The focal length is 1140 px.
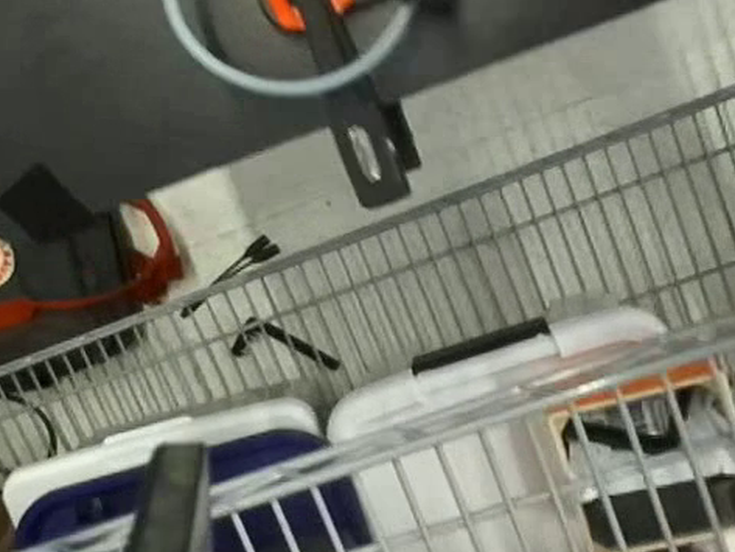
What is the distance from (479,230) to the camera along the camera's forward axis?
3.872ft

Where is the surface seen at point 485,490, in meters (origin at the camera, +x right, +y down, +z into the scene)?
(0.099, 0.181, 0.949)

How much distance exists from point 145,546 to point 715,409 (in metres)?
0.81

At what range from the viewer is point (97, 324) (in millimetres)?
1201

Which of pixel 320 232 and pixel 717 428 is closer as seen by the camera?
pixel 717 428

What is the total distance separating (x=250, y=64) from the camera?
0.43 m

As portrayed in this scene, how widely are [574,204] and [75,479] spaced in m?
0.55

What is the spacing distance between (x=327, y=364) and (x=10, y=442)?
38.5 cm

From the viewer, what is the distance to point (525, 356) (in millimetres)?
933

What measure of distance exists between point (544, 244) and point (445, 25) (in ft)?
2.51

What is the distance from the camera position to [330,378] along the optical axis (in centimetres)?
122.2

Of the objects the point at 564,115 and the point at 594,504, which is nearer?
the point at 594,504

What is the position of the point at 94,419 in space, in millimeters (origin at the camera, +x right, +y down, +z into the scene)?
(-309, 162, 1267)

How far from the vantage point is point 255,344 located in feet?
4.04

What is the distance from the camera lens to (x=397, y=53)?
42.4 cm

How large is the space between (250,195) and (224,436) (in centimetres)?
33.7

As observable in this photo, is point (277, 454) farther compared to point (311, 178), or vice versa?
point (311, 178)

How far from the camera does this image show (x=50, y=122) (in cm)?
45.2

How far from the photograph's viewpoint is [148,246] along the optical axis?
1204 millimetres

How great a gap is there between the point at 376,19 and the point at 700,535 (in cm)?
61.3

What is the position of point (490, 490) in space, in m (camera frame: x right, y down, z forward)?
(0.102, 0.180, 0.946)
